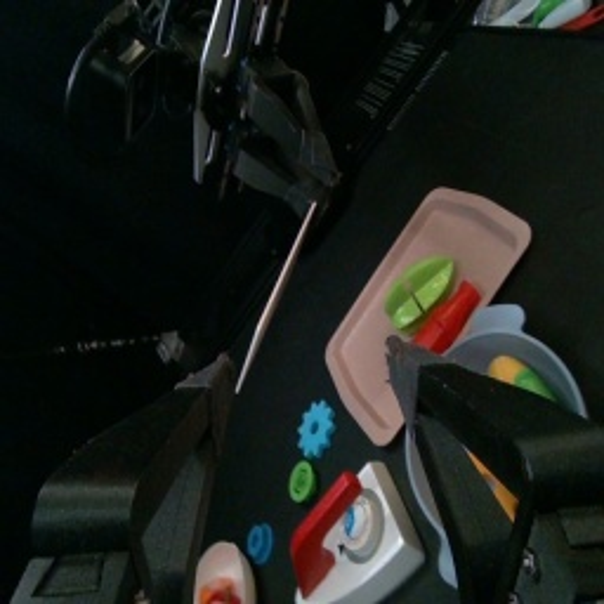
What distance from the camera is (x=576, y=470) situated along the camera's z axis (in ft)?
0.234

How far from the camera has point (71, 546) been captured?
0.068 metres

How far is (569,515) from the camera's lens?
0.233ft

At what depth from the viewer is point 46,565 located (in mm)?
68

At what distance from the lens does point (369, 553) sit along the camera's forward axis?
313 millimetres

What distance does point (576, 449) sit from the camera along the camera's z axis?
7.3cm

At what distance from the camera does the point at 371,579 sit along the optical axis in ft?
1.010

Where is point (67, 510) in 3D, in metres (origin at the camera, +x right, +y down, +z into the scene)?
(-0.044, 0.029, 0.069)

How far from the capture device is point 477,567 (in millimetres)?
98

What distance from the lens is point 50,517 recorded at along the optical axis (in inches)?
2.71
